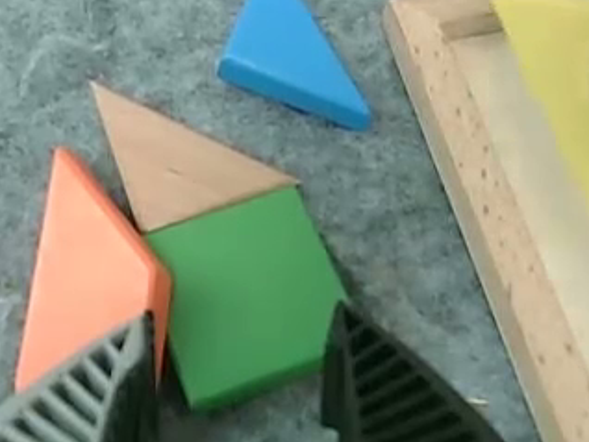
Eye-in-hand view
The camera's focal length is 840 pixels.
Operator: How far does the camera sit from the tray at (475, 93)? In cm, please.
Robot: 17.4 cm
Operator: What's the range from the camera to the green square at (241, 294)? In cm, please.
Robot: 15.1 cm
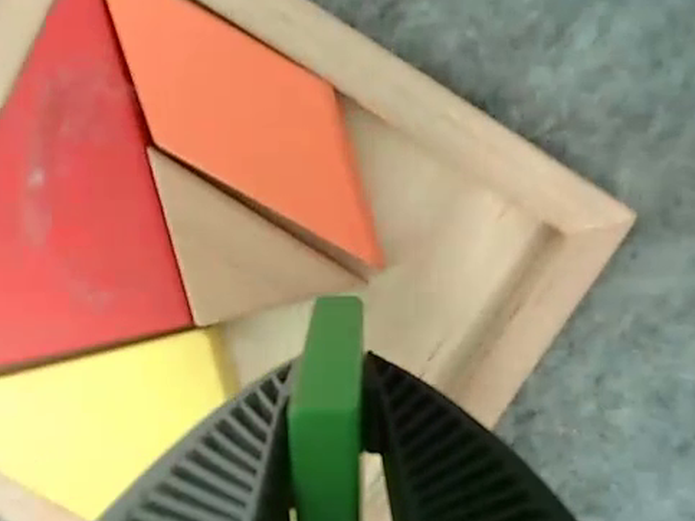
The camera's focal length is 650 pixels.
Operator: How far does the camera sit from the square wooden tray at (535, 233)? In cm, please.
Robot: 11.8 cm
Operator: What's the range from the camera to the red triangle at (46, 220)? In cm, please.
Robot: 12.7 cm
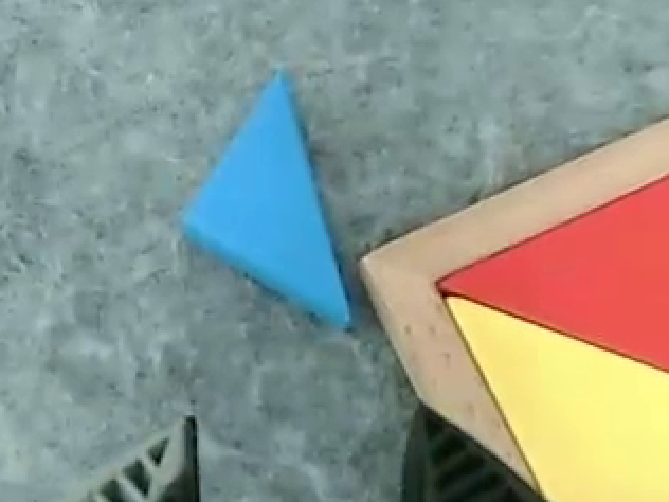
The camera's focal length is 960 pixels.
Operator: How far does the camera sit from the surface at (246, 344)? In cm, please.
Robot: 16.1 cm
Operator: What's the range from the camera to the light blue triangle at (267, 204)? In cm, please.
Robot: 16.0 cm
